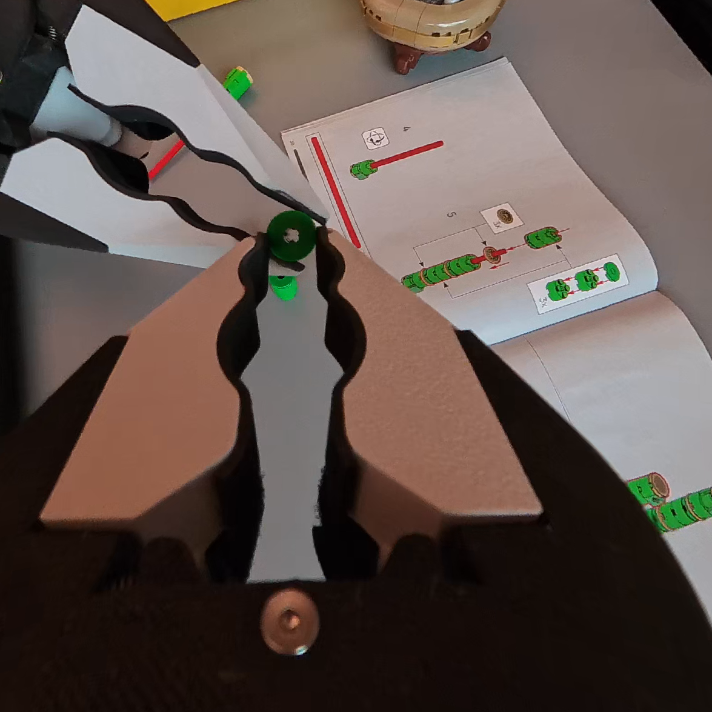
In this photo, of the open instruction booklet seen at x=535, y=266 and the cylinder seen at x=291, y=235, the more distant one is the open instruction booklet.
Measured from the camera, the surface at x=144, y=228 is 15 centimeters away.
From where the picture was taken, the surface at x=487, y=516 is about 7 centimeters away.
